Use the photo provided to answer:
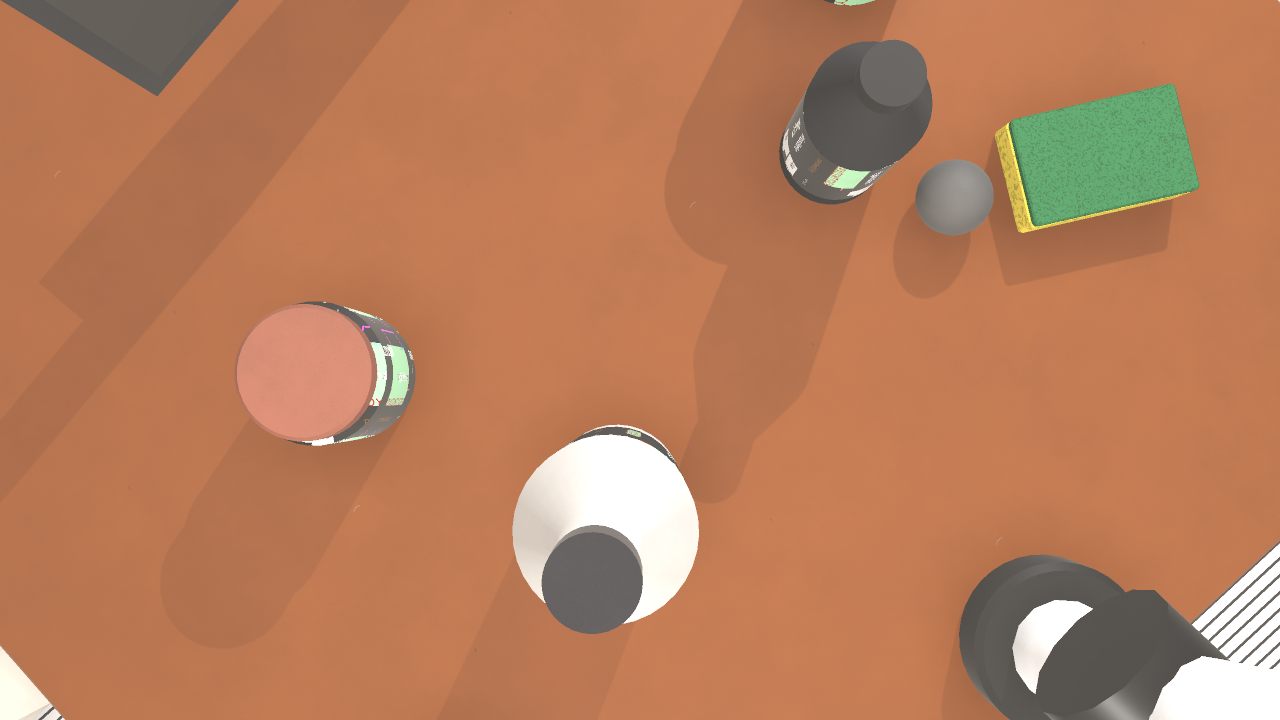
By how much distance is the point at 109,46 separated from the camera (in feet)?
1.482

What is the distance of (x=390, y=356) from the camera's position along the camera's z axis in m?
0.549

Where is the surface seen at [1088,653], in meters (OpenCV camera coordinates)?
(0.202, 0.132, 0.465)

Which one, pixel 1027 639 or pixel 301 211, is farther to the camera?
pixel 301 211

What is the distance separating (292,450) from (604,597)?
1.179ft

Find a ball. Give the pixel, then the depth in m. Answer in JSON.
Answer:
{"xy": [954, 197], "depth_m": 0.571}

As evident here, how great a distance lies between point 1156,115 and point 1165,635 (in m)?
0.305

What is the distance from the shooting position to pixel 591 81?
0.615m

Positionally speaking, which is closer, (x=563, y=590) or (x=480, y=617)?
(x=563, y=590)

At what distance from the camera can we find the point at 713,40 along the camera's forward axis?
61.6 cm

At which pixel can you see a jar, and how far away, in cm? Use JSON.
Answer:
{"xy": [324, 374], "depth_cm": 51.6}

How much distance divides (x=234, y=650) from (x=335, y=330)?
221mm

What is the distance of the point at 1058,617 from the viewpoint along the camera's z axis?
54.2 cm

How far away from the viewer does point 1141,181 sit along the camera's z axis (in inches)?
22.96

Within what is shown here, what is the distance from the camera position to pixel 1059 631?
528mm

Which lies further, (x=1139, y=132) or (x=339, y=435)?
(x=1139, y=132)

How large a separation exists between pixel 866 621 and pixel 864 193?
0.251 metres

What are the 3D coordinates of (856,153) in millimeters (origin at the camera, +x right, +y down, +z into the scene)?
(105, -100, 501)

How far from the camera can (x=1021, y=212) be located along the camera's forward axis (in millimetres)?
598
